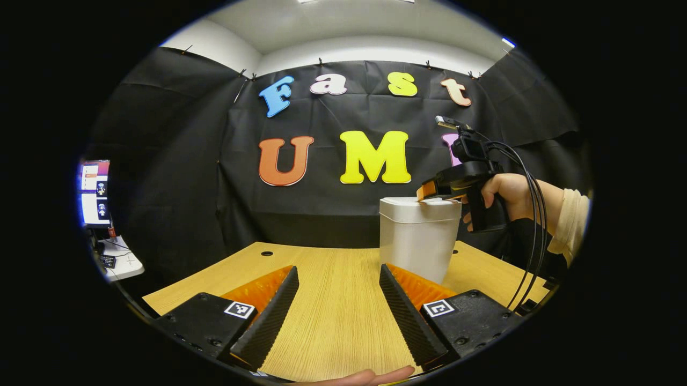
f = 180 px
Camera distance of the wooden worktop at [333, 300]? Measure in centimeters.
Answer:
The depth is 36.1 cm.
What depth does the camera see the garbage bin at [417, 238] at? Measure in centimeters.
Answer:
That's 34.7 cm.
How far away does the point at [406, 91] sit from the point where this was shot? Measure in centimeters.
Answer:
The depth is 80.1 cm.
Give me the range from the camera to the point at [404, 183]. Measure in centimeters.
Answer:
Estimated at 80.0 cm.
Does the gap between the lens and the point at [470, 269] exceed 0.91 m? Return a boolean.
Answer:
false
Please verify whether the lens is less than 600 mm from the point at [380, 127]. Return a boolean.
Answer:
false
